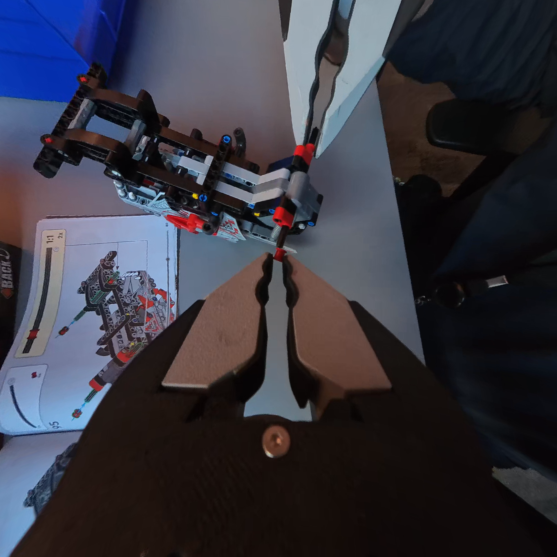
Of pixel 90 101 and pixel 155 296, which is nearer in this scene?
pixel 90 101

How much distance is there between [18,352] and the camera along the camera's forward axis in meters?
0.19

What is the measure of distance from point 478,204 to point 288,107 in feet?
0.78

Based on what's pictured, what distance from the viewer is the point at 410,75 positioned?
274 mm

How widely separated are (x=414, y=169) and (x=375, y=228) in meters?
1.07

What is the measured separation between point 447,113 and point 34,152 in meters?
0.51

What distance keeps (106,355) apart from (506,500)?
54.8 cm

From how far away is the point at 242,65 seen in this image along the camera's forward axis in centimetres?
27.7

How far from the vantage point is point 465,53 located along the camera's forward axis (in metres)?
0.24

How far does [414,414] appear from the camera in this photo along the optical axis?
5.8 cm

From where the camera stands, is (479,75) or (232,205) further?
(479,75)

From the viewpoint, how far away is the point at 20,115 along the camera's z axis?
0.24m

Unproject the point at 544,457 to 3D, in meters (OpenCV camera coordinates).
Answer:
(0.227, 0.153, 0.199)

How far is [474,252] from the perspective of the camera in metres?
0.23

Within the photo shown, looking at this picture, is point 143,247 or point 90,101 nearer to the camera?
point 90,101

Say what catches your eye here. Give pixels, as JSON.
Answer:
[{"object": "small metal spring", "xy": [275, 232]}, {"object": "small red bush", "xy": [279, 253]}]

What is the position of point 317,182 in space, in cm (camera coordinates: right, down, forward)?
(4.3, -10.5, 25.5)

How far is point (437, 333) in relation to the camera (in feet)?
0.86
